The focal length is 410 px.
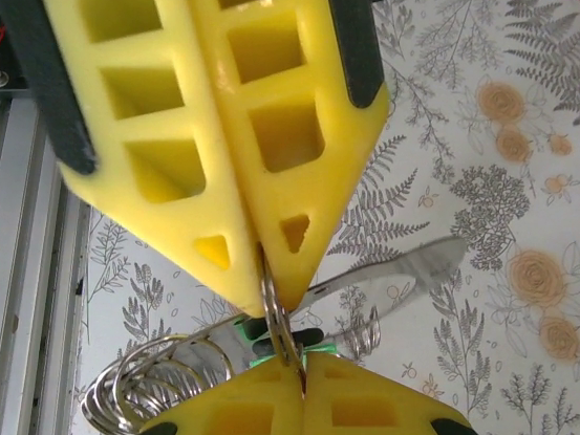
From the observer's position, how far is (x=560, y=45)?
359 mm

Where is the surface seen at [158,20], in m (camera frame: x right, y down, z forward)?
(-0.020, -0.031, 0.064)

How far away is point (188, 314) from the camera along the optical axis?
10.40 inches

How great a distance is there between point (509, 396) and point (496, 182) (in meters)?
0.15

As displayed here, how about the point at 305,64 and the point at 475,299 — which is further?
the point at 475,299

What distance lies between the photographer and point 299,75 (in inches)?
2.38

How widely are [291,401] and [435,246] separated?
239 mm

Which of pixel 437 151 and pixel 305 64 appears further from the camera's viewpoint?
pixel 437 151

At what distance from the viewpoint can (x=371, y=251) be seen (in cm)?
28.5

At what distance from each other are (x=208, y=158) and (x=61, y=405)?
0.853ft

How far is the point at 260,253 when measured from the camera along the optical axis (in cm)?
6.7

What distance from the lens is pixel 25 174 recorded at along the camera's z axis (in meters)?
0.29

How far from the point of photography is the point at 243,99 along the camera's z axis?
0.199 feet

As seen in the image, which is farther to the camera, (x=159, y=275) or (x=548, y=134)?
(x=548, y=134)

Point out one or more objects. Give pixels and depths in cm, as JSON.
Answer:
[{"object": "silver blade", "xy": [410, 267], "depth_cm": 28.0}]

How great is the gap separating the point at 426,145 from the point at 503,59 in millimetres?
119

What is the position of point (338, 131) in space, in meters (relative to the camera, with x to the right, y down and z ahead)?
(0.007, -0.013, 0.063)

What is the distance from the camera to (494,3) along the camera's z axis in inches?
14.69
